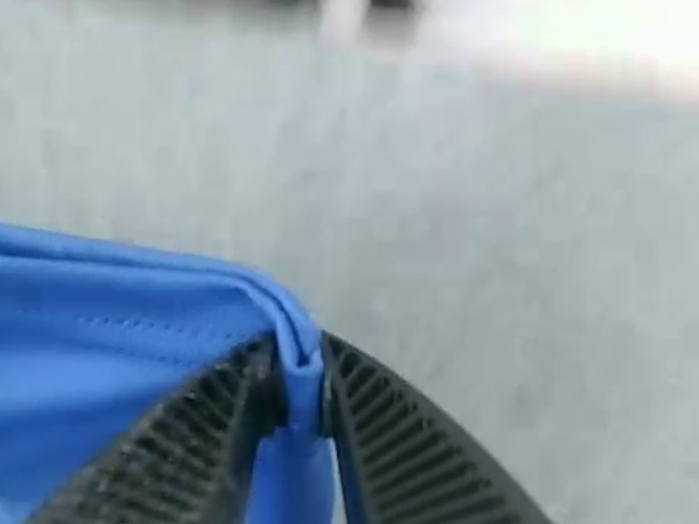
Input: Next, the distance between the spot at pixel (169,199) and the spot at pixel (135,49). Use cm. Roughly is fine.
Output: 9 cm
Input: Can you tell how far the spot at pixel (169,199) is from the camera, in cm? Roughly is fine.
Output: 33 cm
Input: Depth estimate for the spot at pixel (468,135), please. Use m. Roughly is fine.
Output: 0.38 m
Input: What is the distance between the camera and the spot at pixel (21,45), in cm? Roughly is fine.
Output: 34 cm
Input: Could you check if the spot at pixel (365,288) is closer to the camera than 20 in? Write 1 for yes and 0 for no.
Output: 1
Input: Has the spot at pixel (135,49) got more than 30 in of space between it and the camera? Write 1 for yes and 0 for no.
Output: 0
